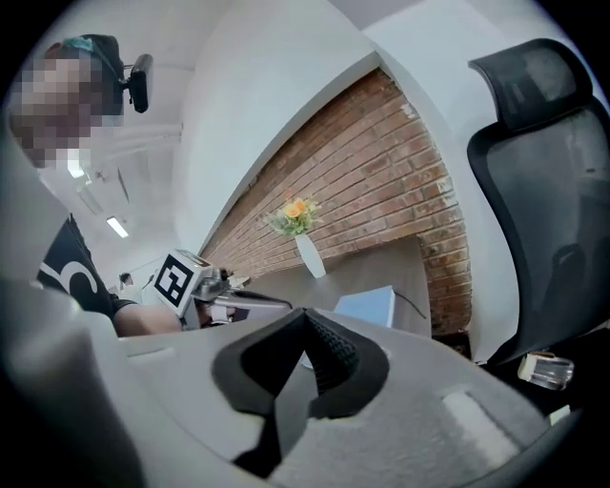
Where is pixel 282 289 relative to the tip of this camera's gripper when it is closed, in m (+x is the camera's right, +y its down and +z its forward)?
(-0.118, 0.198, 0.608)

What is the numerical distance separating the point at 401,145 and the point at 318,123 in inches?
14.82

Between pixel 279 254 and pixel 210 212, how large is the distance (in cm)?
85.9

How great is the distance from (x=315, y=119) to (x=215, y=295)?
2.506 ft

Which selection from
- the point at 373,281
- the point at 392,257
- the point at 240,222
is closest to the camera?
the point at 373,281

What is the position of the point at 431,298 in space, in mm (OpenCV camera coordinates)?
(612, 287, 549)

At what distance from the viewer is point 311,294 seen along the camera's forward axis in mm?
523

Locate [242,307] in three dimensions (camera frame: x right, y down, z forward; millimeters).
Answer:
(-82, 85, 165)

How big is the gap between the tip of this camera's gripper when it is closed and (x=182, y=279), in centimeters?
14.7

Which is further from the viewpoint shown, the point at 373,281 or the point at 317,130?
the point at 317,130

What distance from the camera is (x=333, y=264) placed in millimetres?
693

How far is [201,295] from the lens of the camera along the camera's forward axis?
0.145 meters

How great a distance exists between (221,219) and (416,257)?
1525 mm

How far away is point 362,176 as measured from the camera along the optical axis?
1.829ft

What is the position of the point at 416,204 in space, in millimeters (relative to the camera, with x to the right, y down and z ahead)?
(430, -141, 474)

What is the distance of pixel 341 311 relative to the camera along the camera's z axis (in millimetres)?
330

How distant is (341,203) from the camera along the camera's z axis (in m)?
0.657

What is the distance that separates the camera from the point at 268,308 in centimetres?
17.9

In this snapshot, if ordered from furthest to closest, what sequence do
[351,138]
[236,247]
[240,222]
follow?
1. [236,247]
2. [240,222]
3. [351,138]

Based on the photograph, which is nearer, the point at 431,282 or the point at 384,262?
the point at 384,262

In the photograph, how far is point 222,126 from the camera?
2.413 ft

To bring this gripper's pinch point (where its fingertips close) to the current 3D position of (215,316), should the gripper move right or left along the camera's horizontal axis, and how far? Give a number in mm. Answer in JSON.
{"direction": "left", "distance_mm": 112}

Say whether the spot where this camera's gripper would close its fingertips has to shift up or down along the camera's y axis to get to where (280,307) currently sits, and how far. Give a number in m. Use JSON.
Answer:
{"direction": "down", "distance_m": 0.040}

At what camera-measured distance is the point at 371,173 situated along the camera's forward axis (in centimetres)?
53.4

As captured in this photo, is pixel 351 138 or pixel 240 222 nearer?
pixel 351 138

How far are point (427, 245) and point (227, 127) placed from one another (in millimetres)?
1277

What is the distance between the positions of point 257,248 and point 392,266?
3.483ft
